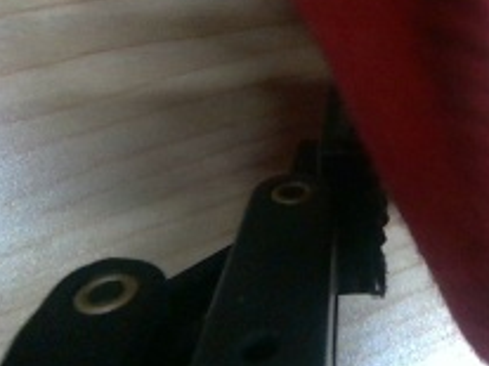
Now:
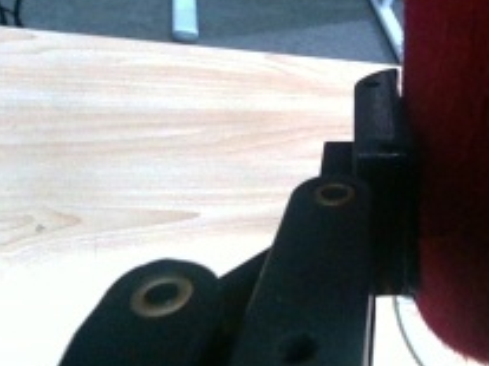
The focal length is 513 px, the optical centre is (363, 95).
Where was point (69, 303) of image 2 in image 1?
out of view
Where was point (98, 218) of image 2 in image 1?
out of view
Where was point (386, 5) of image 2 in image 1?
out of view
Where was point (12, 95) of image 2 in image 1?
out of view
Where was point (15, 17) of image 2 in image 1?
out of view
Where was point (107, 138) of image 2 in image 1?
out of view
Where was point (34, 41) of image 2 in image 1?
out of view
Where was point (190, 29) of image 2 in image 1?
out of view
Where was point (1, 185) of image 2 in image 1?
out of view
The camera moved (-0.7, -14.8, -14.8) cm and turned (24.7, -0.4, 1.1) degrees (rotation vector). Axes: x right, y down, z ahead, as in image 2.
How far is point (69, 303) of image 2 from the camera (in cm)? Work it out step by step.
Match in image 1: out of view, so can't triangulate
Depth by eye ≈ 27.5 cm
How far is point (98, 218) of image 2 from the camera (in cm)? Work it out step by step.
Match in image 1: out of view, so can't triangulate
Depth by eye ≈ 31.8 cm
